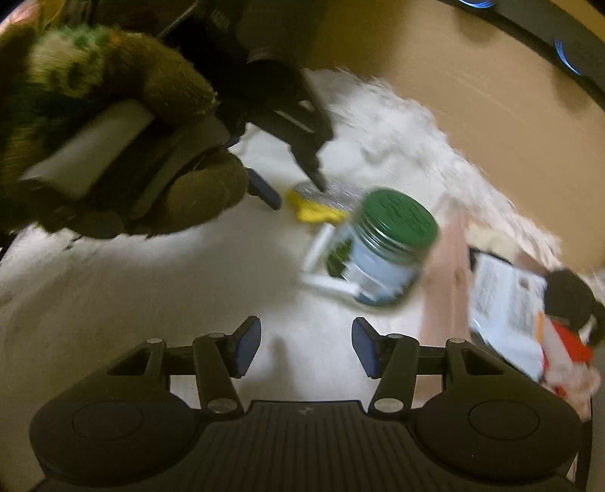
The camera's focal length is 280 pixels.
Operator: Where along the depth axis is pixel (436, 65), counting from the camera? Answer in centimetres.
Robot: ~28.5 cm.
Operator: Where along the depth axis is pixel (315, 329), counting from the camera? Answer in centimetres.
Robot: ~15.9 cm.
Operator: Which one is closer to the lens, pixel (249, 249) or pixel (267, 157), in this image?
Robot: Pixel (249, 249).
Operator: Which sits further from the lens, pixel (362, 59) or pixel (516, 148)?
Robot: Pixel (362, 59).
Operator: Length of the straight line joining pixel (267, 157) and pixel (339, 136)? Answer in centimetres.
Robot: ~9.2 cm.
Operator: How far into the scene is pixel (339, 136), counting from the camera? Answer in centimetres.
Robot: ~32.0 cm.
